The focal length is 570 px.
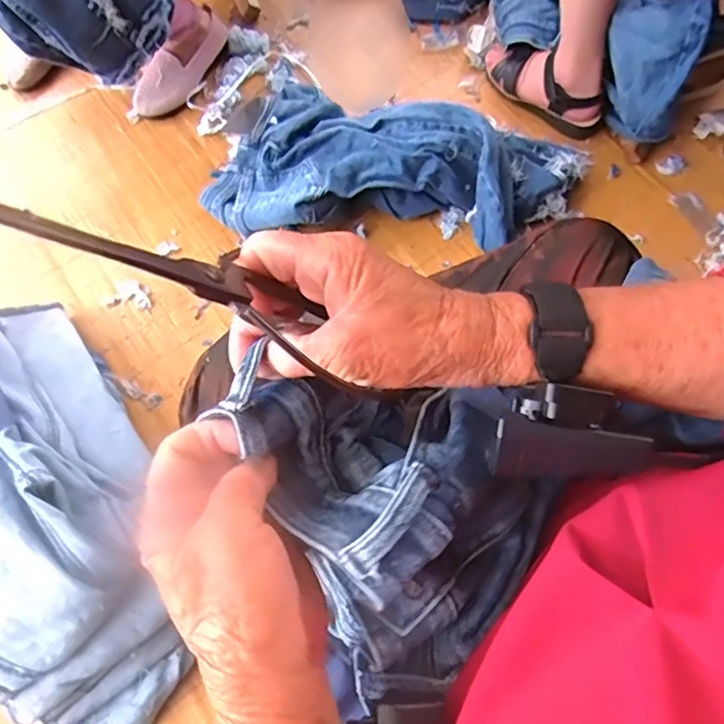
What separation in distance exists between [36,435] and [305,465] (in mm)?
528

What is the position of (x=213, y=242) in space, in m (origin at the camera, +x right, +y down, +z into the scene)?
(-0.245, -0.196, 0.935)

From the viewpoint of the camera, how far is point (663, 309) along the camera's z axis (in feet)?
0.856

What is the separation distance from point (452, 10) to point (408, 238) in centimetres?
46.1

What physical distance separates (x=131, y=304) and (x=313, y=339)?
2.412ft

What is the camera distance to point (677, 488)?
0.263 metres

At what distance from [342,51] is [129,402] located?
723 millimetres

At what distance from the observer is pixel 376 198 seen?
92.0 centimetres

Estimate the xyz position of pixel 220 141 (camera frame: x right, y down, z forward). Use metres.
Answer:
(-0.246, -0.383, 0.986)

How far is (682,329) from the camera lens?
10.01 inches

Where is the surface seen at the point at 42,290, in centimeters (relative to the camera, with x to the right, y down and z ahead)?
(-51.1, -11.5, 91.0)

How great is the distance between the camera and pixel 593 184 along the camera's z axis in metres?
0.977

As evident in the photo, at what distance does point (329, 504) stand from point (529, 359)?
0.388ft

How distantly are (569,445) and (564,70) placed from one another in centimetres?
86.0

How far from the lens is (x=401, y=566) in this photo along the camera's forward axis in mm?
241

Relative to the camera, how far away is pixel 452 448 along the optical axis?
0.912 feet

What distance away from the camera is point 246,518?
236 millimetres

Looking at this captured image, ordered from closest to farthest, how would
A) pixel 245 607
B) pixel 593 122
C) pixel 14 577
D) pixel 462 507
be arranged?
pixel 245 607 < pixel 462 507 < pixel 14 577 < pixel 593 122

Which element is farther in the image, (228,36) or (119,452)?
(228,36)

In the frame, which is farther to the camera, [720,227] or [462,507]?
[720,227]

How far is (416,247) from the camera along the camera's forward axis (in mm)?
934

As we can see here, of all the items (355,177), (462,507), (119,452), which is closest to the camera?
(462,507)
